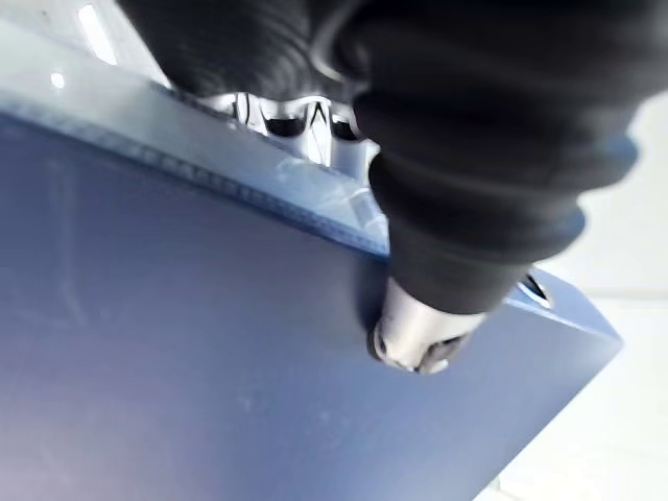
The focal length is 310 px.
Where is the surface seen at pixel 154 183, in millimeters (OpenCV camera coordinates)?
(-34, -14, 57)

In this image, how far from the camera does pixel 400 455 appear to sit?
0.15 metres

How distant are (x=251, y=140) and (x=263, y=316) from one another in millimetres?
51

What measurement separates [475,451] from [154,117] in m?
0.21

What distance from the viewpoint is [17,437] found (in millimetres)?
80

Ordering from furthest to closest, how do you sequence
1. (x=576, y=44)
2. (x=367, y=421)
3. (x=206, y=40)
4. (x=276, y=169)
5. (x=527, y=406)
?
(x=527, y=406), (x=367, y=421), (x=276, y=169), (x=206, y=40), (x=576, y=44)

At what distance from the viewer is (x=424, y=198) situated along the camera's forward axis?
6.5 centimetres

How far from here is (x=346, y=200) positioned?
9.1 centimetres

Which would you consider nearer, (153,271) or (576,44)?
(576,44)

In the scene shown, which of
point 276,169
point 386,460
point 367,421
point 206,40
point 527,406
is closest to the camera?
point 206,40

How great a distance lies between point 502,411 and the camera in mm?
166

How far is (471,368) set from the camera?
0.13m

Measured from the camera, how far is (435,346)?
0.294ft

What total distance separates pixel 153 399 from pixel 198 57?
0.09 m

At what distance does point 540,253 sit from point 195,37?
0.258 ft

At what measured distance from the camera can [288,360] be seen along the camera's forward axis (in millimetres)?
96

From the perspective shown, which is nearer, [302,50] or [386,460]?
[302,50]

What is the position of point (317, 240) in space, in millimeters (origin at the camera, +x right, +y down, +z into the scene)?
(-6, -4, 77)

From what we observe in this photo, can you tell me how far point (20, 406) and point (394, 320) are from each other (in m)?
0.10

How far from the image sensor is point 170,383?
8.7 centimetres

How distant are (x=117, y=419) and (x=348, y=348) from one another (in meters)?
0.07

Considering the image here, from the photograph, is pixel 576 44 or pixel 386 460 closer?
pixel 576 44

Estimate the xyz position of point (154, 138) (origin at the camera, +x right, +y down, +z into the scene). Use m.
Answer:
(-0.036, -0.023, 0.061)
